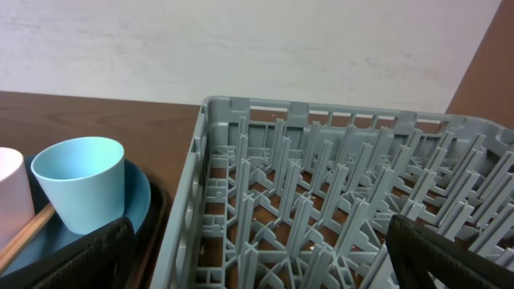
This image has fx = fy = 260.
Projected onto the approach axis, the distance from the fingertips to the plate at (54, 237) comes to 12.7 centimetres.
The lateral correction needed for the light-blue cup at (77, 168) is to the left.
Depth-wise, along the approach, the light-blue cup at (77, 168) lies in front of the fingers by 16.9 centimetres.
In the left-right direction, the plate at (54, 237) is displaced from the claw by 20.6 centimetres left.
